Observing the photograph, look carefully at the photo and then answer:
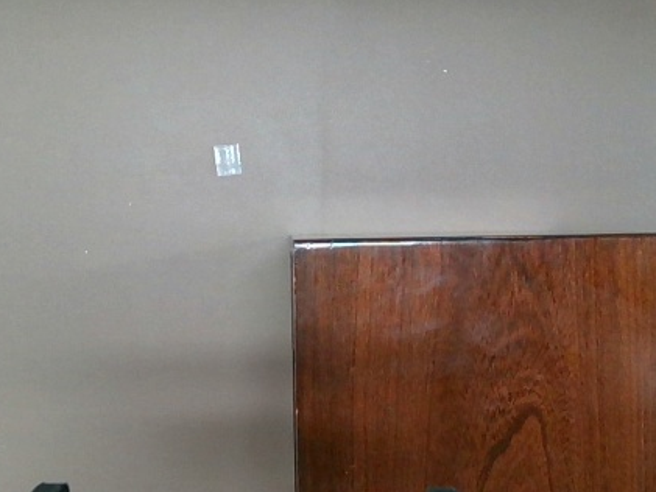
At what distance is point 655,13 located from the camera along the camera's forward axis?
621 mm

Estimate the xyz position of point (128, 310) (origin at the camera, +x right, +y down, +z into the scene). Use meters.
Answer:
(-0.198, 0.064, 0.586)

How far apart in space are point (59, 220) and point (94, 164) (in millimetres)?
65

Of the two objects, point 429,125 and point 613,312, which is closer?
point 613,312

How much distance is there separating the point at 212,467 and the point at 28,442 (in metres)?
0.188

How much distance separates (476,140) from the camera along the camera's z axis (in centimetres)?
61.0

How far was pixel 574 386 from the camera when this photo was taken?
1.340 feet

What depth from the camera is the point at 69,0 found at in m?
0.573

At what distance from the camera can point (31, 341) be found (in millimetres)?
579

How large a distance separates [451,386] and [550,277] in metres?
0.097

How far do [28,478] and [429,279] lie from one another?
18.32 inches

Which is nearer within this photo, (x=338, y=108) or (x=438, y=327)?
(x=438, y=327)

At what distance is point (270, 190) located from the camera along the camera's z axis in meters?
0.594

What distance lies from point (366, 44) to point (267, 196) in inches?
6.95

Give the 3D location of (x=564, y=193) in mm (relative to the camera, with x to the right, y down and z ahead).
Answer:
(235, -51, 619)

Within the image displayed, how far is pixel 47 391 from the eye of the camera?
0.581 metres

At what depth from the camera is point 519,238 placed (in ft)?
1.322

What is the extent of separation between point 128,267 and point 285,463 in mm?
253

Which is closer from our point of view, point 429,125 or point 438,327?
point 438,327

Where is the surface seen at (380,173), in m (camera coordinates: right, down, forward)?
(0.051, -0.071, 0.603)

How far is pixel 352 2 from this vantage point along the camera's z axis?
59.6 centimetres
